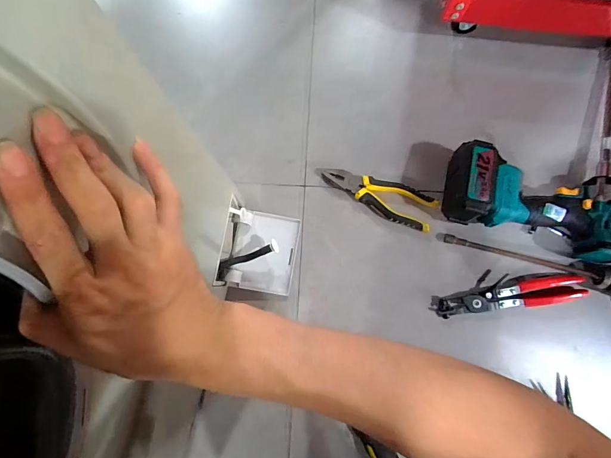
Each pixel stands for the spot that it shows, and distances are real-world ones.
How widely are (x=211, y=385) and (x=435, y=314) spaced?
0.395 metres

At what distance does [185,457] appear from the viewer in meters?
0.492

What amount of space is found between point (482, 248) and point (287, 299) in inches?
11.66

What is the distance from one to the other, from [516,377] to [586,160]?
1.068 feet

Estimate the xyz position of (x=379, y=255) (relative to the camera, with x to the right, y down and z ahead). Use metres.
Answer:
(0.112, 0.040, 0.548)

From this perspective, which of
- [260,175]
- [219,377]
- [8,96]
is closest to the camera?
[8,96]

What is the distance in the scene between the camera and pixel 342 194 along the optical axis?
568 millimetres

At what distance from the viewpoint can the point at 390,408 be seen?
21.5 cm

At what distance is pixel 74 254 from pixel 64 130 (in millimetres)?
61

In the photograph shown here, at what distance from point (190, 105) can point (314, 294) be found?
39.0 cm

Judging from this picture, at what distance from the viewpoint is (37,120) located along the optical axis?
16.7 centimetres

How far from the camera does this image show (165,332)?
0.699 ft

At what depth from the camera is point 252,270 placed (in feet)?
1.804

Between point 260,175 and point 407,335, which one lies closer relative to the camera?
point 407,335

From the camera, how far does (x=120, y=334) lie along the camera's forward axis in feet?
0.662

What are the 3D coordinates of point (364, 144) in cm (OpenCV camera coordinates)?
(9.5, -13.6, 57.4)

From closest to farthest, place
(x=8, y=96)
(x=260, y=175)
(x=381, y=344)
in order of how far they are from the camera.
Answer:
(x=8, y=96)
(x=381, y=344)
(x=260, y=175)

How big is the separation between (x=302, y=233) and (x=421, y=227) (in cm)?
18.0

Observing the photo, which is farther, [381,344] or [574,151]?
[574,151]

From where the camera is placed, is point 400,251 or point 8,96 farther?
point 400,251

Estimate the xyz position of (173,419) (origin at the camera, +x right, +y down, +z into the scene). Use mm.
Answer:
(-171, 248, 474)

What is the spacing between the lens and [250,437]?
0.518m

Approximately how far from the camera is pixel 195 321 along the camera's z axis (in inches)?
8.71
